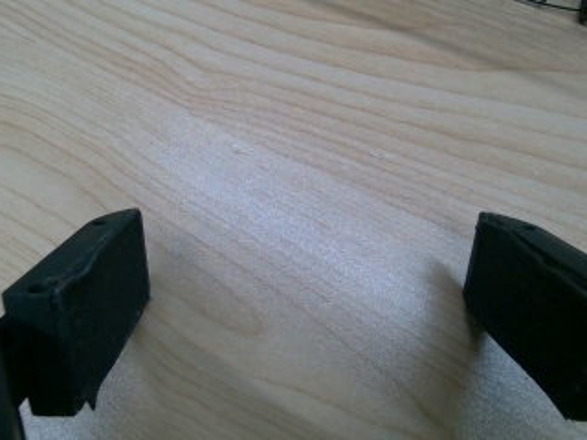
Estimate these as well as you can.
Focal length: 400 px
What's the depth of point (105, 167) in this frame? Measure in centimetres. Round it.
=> 12 cm
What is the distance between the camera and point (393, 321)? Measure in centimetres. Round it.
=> 10 cm
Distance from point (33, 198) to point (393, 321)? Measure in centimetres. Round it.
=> 10 cm
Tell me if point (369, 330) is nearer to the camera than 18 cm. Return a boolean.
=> True
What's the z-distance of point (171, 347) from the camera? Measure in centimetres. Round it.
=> 9 cm
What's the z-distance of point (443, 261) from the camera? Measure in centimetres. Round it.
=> 11 cm
